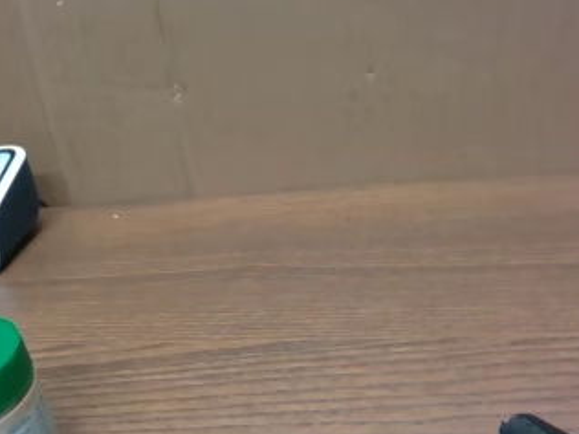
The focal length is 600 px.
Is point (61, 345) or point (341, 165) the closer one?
point (61, 345)

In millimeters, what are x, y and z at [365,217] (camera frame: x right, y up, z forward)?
(69, 0, 567)

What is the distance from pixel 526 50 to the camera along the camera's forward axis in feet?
1.863

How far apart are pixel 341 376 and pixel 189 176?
13.24 inches

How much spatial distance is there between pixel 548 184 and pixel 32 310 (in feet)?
1.588

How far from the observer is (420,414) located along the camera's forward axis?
1.121ft

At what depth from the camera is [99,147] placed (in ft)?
2.086

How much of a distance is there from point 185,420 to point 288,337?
0.096 meters

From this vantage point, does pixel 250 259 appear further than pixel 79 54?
No

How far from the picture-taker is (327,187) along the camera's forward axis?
639 millimetres

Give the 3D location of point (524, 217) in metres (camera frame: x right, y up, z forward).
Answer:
(0.199, 0.000, 0.539)

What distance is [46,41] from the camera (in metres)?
0.588

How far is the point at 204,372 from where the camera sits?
1.266ft

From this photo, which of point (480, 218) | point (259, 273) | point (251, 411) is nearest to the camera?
point (251, 411)

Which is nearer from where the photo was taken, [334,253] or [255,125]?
[334,253]

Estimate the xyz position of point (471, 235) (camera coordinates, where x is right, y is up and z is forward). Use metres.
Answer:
(0.149, -0.015, 0.517)

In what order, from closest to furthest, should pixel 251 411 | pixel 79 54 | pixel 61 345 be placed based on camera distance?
pixel 251 411 < pixel 61 345 < pixel 79 54

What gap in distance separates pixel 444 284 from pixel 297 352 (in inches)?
5.07

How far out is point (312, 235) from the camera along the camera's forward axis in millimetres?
543

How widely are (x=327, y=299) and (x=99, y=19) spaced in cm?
36.0

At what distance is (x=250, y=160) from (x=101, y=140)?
0.541 feet

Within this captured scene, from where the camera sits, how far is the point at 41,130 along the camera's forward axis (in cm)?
63.2

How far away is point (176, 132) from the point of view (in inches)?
24.49
